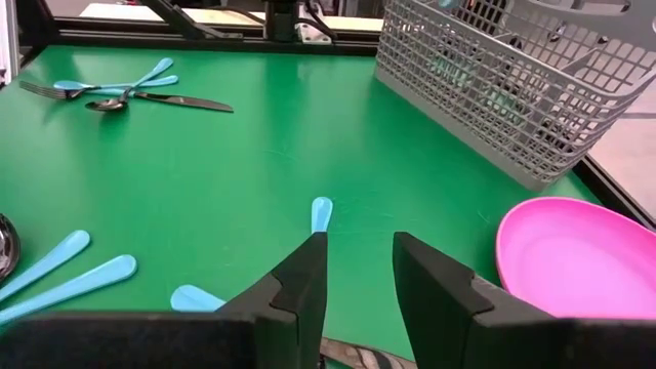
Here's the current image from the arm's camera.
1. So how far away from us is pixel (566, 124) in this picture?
Roughly 0.331m from the viewpoint.
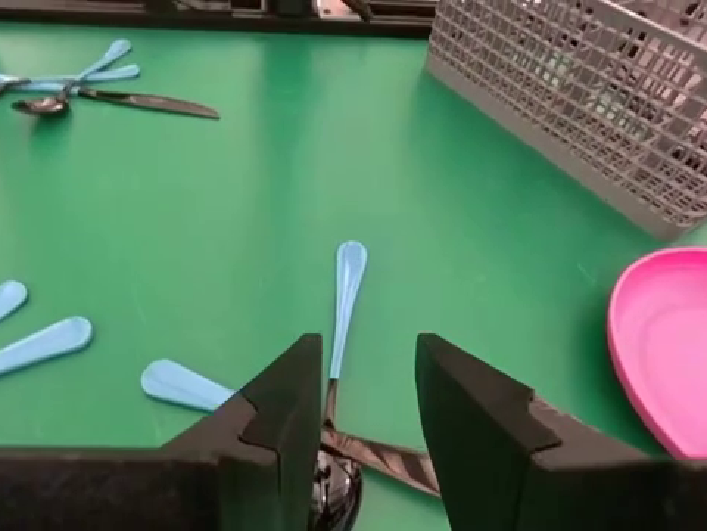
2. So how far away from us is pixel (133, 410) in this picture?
Roughly 0.246m from the viewpoint.
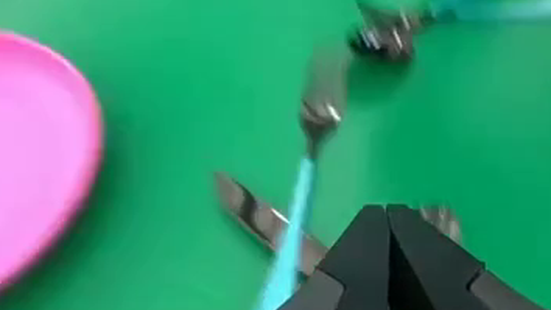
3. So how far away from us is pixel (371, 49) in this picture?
Roughly 0.348m from the viewpoint.
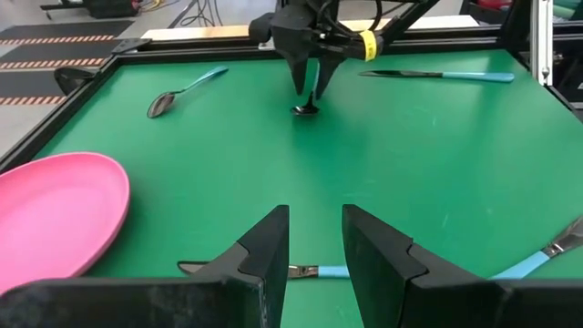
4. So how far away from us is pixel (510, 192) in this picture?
Roughly 0.303m from the viewpoint.
